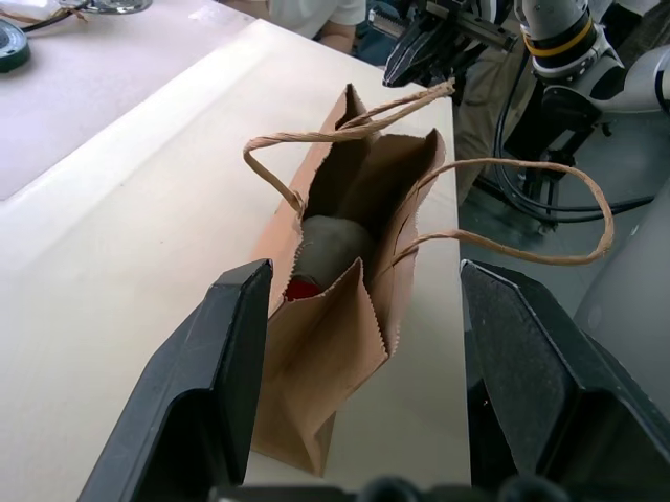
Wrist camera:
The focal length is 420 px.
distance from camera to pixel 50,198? 0.312 meters
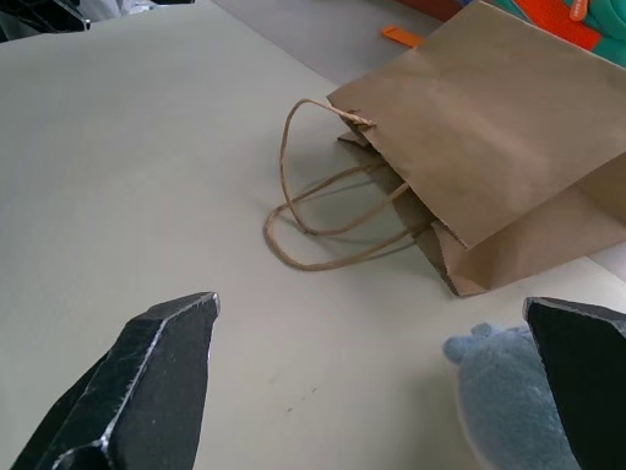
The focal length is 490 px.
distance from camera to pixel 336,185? 0.365 meters
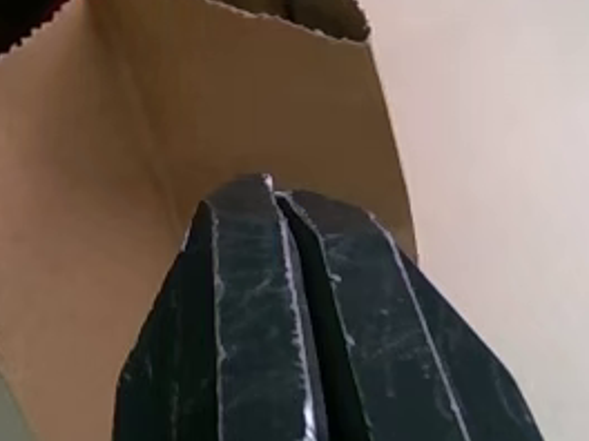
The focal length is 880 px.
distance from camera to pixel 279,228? 0.077 meters
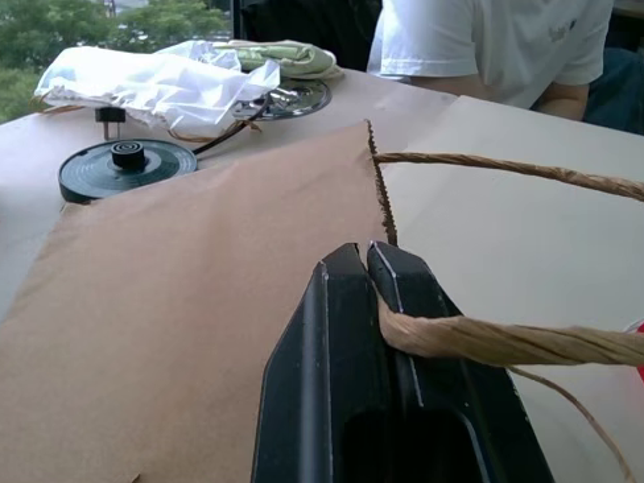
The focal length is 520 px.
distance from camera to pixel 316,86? 0.705 meters
